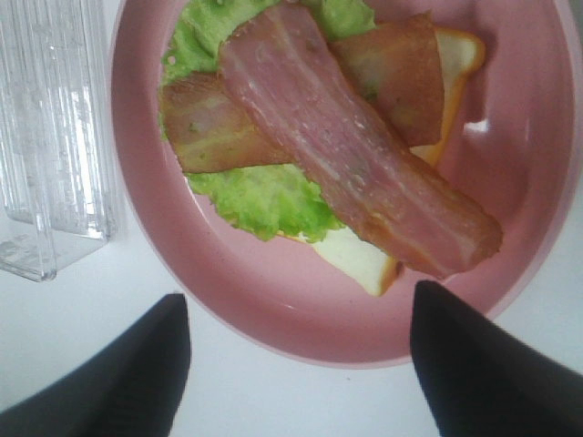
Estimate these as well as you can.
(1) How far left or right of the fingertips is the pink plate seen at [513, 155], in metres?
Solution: Probably 0.08 metres to the right.
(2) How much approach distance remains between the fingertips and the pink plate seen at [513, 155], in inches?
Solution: 2 inches more.
